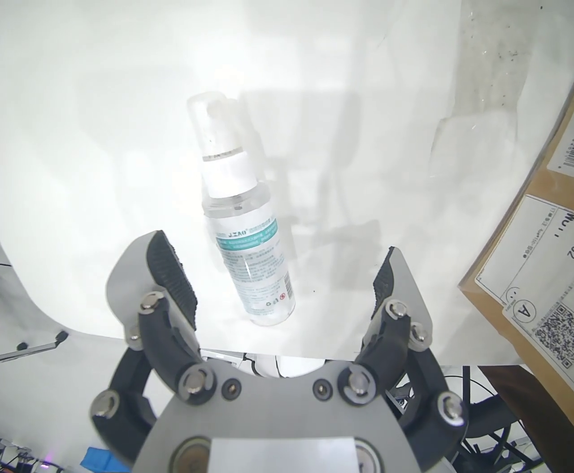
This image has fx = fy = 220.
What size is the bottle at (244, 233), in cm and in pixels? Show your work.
Actual size ≈ 14.3 cm
Endpoints: (209, 92), (267, 325)
Size in pixels = √((267 − 209)² + (325 − 92)²) = 240 px
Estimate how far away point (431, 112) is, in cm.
11.6
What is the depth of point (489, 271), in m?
0.160
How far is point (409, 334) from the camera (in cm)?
8.0
